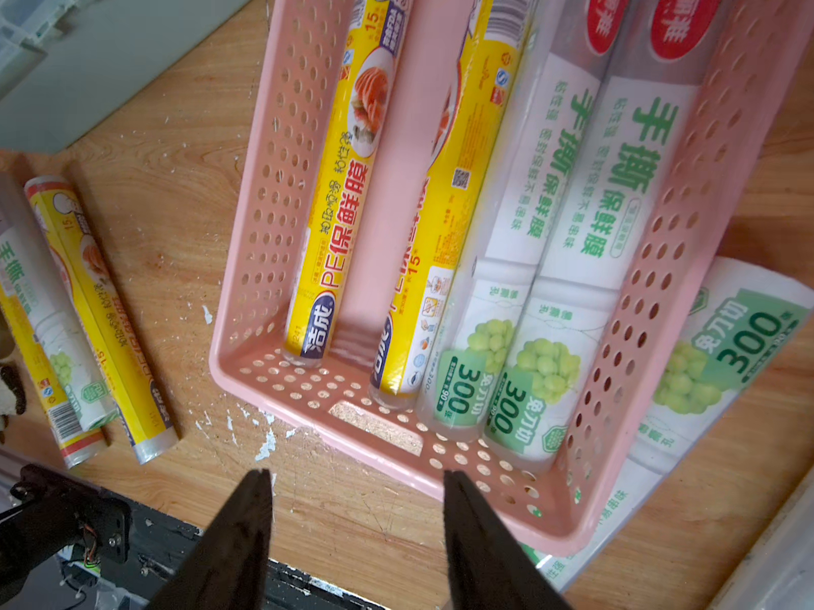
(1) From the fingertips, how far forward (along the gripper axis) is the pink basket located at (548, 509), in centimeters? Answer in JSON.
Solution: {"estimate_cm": 6.8}
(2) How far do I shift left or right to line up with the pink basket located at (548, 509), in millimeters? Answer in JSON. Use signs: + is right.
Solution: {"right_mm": 108}
